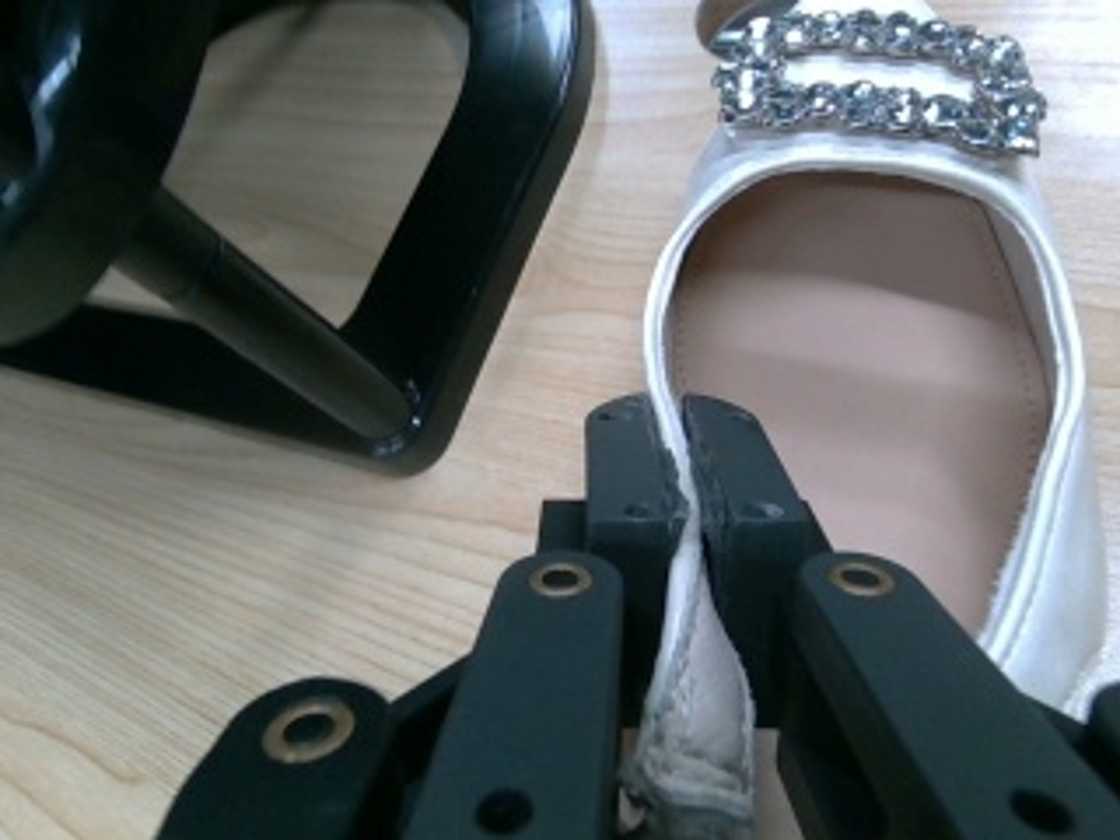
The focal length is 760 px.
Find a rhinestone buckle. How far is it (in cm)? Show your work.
Location: (985, 124)
Edge pixels: (727, 60), (1037, 92)
Span in the image = √((1037 - 727)² + (92 - 60)²) = 312 px
Real span ≈ 5.0 cm
Distance = focal length · real span / span in the image = 760 · 5.0 / 312 = 12.2 cm
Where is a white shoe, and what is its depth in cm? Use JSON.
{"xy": [859, 309], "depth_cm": 16.2}
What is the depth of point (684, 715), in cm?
8.0
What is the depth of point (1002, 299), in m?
0.15
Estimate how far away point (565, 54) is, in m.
0.23
